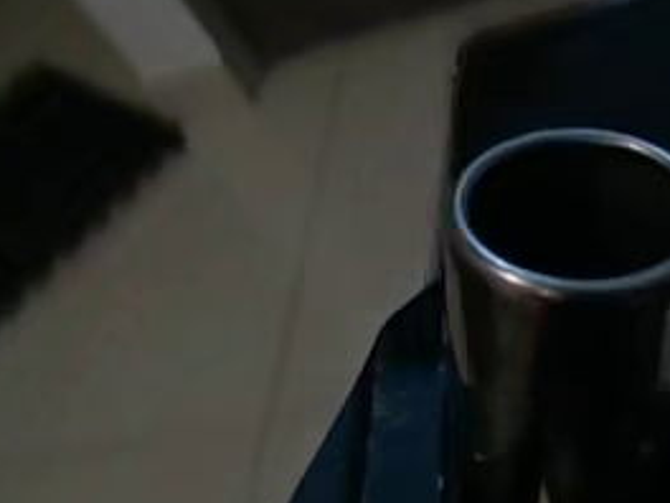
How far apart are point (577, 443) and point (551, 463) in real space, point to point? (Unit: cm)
Measured point to point, point (577, 443) and point (551, 463) are 0.3 cm apart.
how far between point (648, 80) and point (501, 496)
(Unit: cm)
distance from point (648, 80) to point (501, 496) is roughly 91.8 cm
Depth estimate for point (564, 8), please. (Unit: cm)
Looking through the camera, point (564, 8) is about 105.9 cm away.
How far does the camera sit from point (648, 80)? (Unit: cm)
From the viewpoint of this photo, point (648, 80) is 93.1 cm away.
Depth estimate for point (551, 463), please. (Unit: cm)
Point (551, 463) appears at a camera distance of 7.3 cm.
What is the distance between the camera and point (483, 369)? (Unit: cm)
Measured from the camera, point (483, 369) is 7.2 cm away.
